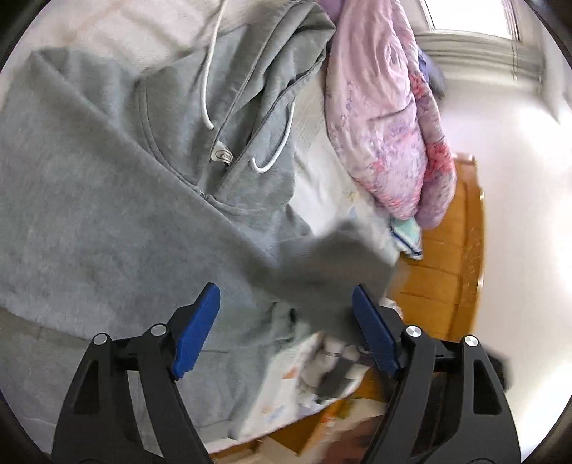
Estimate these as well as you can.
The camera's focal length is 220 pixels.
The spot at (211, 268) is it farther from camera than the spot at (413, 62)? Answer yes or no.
No.
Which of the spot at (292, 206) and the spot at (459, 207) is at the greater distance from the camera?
spot at (459, 207)
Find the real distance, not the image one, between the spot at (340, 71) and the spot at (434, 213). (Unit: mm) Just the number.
709
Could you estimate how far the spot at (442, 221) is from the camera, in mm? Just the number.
1148
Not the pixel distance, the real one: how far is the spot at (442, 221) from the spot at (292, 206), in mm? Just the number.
1237
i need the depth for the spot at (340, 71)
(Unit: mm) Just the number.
382
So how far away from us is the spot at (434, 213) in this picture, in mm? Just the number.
788
